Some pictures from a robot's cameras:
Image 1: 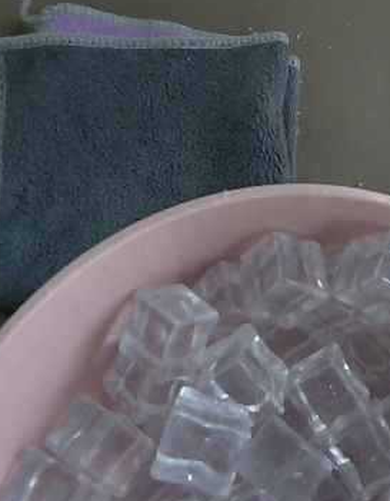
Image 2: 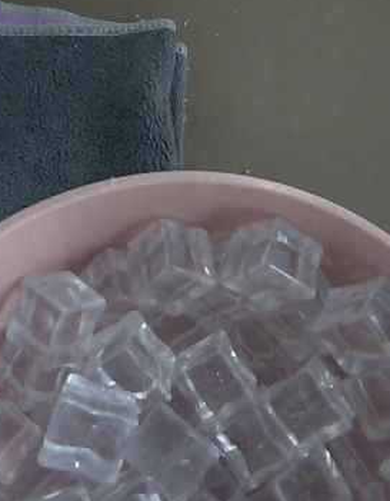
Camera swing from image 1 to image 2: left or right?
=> right
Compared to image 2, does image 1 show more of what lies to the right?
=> no
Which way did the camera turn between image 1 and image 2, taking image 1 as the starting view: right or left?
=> right
